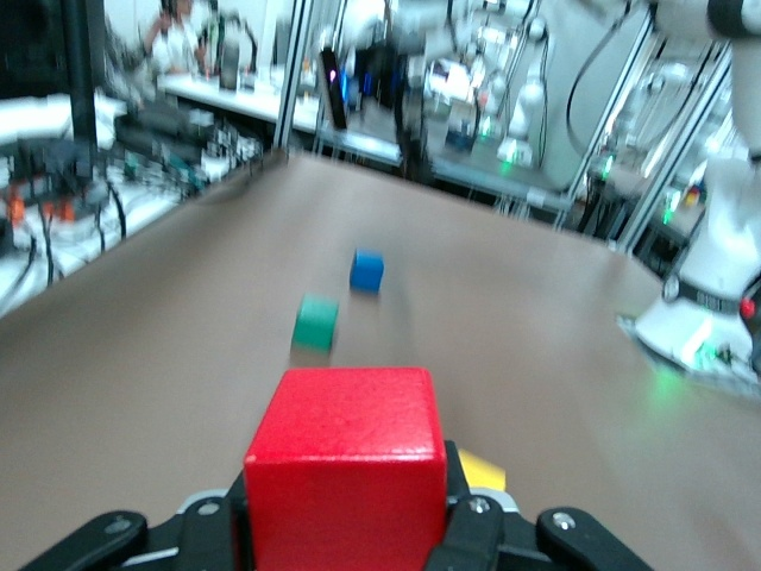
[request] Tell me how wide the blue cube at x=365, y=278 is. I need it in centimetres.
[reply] 4.9 centimetres
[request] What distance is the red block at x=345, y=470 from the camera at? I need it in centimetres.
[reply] 10.9 centimetres
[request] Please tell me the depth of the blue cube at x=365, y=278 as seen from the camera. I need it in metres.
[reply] 0.762 metres
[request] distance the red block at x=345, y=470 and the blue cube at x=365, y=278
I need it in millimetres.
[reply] 656 millimetres
